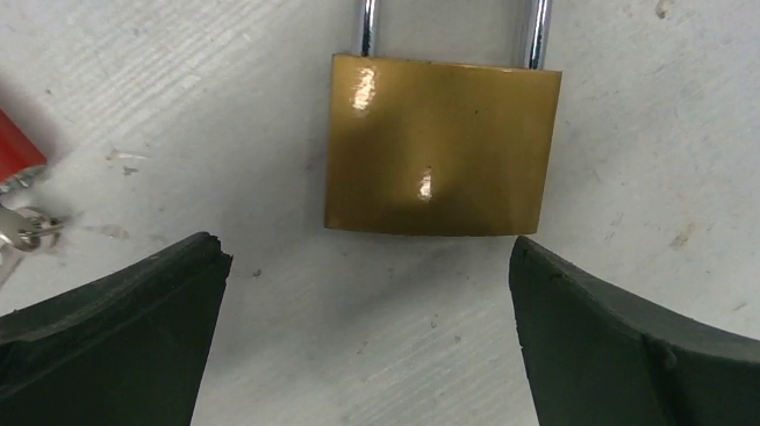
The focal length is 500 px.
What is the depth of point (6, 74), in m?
0.14
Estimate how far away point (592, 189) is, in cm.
17.1
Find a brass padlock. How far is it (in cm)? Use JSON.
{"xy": [442, 127], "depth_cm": 14.2}
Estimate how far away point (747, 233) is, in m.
0.18
